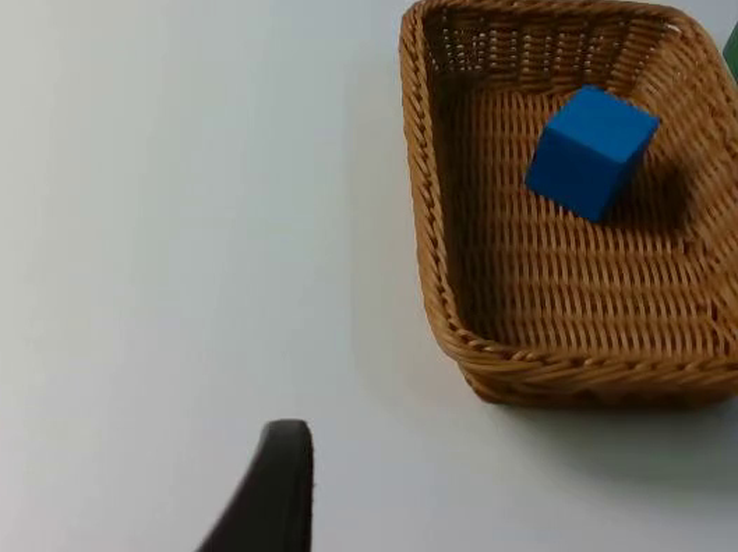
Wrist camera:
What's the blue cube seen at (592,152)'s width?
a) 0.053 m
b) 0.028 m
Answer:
a
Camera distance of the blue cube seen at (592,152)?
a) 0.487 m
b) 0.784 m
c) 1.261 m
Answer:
a
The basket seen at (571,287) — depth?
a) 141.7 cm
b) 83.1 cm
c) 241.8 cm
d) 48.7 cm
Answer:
d
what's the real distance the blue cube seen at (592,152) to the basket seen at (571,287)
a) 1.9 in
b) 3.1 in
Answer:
b
